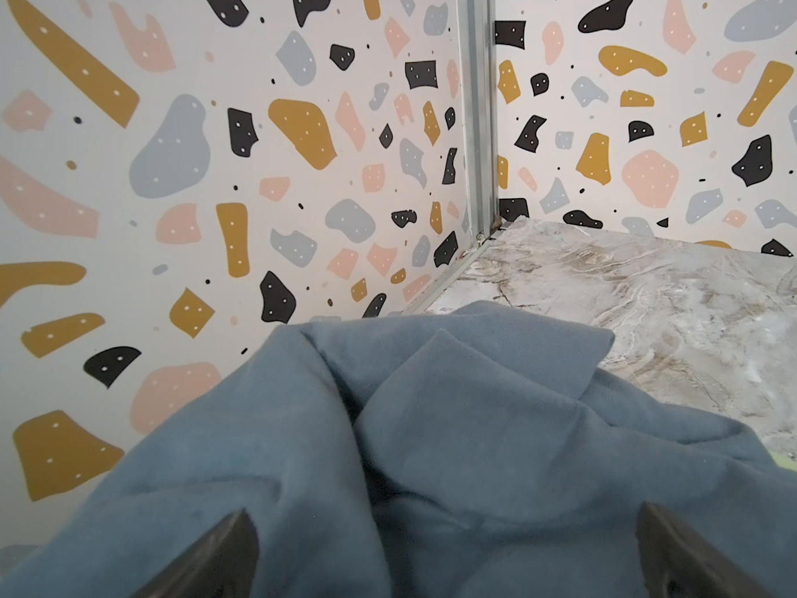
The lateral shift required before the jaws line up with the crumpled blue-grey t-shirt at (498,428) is 2.1 centimeters to the right.
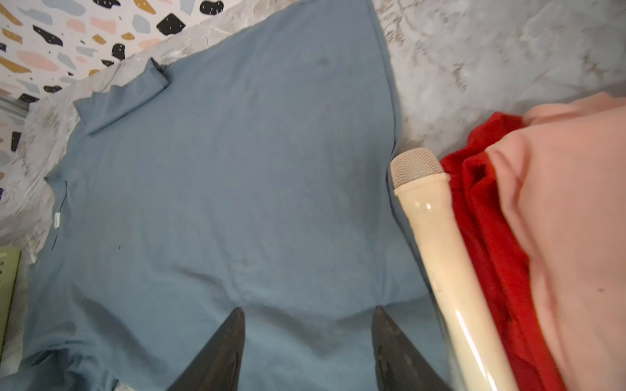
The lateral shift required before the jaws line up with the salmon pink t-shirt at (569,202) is 17.1 centimeters to the right.
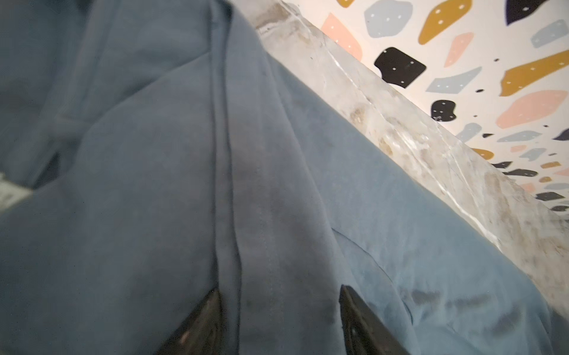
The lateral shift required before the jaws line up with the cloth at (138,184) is 6.2 centimeters to the left.
